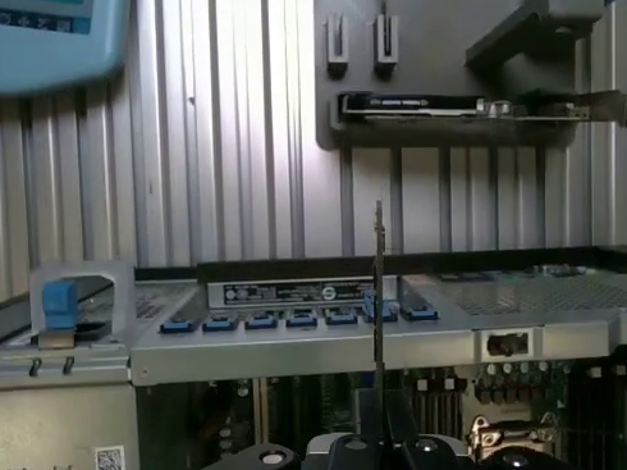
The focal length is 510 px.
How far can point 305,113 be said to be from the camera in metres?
0.388

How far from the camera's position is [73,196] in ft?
1.266

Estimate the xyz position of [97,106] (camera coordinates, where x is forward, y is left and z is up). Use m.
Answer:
(0.382, 0.162, 0.096)

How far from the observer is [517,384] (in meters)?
0.391

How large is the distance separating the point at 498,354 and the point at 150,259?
0.267m

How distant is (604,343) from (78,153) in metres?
0.368

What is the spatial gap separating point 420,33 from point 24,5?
0.280 m

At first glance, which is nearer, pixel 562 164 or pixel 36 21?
pixel 36 21

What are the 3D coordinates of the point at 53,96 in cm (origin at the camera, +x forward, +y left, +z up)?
(38.1, 19.5, 10.4)

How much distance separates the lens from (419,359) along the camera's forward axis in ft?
0.763

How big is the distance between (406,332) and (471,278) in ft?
0.468

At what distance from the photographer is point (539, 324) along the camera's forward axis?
0.235 metres

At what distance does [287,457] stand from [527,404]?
1.177 ft

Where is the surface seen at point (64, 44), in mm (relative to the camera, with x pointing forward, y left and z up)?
(340, 167, 128)

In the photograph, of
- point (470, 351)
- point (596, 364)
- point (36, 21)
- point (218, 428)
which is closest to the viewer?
point (470, 351)

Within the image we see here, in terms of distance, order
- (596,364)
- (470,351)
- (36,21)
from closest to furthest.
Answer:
(470,351), (36,21), (596,364)

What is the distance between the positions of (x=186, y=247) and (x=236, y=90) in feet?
0.416

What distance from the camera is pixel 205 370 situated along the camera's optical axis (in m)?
0.230

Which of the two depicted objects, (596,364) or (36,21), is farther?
(596,364)

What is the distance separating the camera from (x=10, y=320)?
253 mm

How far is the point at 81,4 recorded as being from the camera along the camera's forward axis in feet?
1.122

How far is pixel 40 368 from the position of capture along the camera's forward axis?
231 mm

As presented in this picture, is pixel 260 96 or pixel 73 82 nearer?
pixel 73 82
